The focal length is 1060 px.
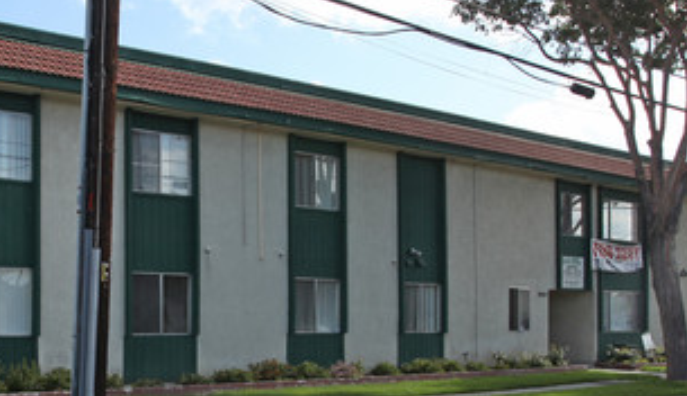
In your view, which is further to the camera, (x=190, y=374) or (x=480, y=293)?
(x=480, y=293)

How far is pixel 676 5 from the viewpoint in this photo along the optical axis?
23832 millimetres

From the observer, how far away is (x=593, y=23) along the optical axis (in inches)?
963

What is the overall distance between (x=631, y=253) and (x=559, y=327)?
10.8ft

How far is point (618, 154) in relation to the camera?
1469 inches

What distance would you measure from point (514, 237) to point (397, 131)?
6122mm

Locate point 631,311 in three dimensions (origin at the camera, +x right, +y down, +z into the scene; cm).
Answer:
(897, 357, 3495)

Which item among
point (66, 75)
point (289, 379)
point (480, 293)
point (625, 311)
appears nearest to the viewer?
point (66, 75)

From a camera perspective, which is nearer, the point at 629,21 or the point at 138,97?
the point at 138,97

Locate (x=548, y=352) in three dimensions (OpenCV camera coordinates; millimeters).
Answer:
(5590, 4265, 30397)

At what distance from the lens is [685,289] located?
37.5 m

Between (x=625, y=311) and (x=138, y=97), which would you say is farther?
(x=625, y=311)

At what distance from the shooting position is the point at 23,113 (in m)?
18.6

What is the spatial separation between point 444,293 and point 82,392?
16.3m

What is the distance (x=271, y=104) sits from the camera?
22.8m

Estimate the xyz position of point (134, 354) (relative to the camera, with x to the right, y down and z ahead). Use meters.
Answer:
(-4.03, 3.03, 20.07)

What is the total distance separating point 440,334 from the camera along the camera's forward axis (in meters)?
27.1

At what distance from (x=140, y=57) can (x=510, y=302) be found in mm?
13146

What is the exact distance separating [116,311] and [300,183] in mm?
5878

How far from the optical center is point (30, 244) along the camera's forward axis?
18540 mm

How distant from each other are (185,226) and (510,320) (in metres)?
11.7

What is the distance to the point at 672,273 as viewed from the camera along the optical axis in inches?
1008

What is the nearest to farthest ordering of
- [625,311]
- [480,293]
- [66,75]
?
[66,75]
[480,293]
[625,311]
